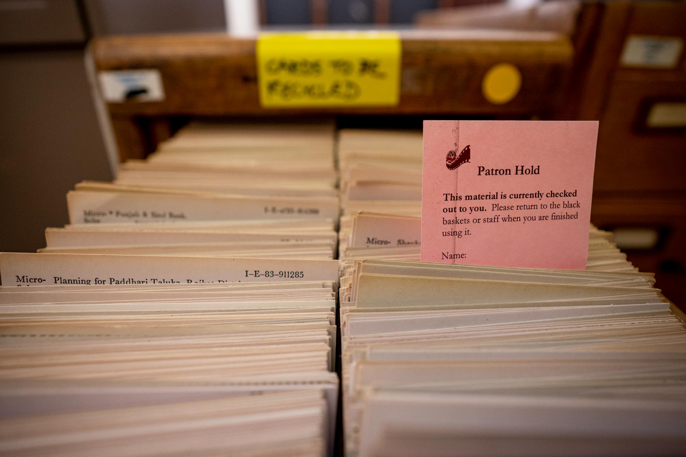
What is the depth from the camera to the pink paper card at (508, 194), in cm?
26.0
